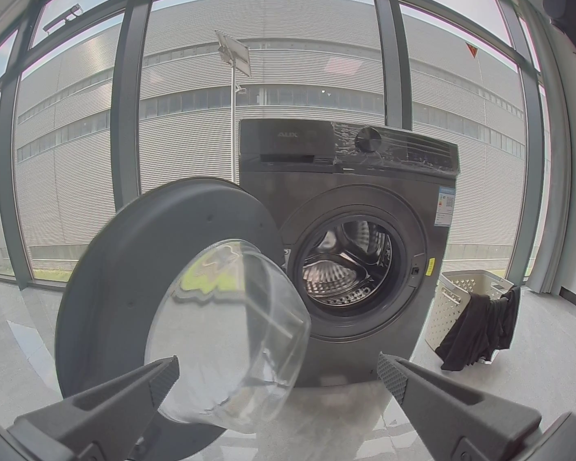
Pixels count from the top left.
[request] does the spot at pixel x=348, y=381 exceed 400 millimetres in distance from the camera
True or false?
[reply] true
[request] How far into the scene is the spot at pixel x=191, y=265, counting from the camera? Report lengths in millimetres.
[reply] around 223 millimetres
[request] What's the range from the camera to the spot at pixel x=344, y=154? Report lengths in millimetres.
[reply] around 474 millimetres
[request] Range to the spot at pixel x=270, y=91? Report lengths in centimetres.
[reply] around 101.6 centimetres
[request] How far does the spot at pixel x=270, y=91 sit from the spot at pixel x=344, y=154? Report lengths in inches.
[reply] around 31.7 inches
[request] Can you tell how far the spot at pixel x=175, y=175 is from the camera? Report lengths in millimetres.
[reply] around 1083 millimetres
